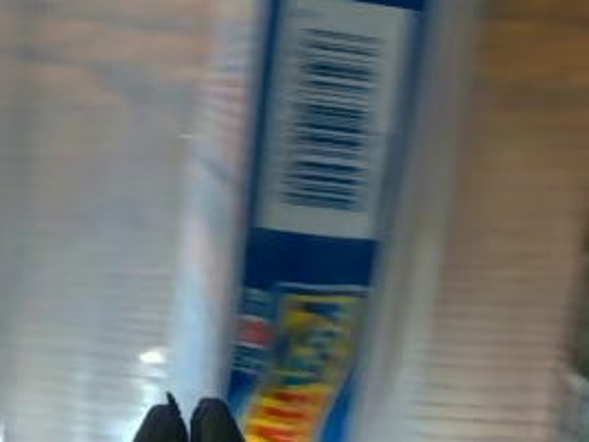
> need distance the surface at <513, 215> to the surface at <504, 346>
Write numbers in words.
Four centimetres
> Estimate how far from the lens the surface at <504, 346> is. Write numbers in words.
Twenty-one centimetres
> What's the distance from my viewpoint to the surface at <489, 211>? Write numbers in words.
Twenty-one centimetres
